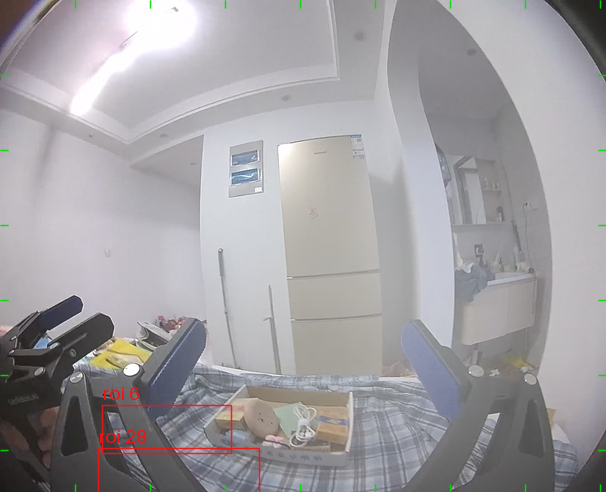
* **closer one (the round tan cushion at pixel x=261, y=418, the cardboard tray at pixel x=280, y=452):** The cardboard tray
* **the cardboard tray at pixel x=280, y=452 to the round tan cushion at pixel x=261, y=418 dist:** 0.09 m
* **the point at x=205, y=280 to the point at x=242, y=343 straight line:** 0.65 m
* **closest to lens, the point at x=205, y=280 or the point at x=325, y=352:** The point at x=325, y=352
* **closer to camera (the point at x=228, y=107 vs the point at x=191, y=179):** The point at x=228, y=107
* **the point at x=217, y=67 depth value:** 1.37 m
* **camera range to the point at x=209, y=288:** 1.96 m
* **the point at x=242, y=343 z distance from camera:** 1.88 m
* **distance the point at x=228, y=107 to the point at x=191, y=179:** 1.89 m
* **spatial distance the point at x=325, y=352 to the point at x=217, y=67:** 2.27 m
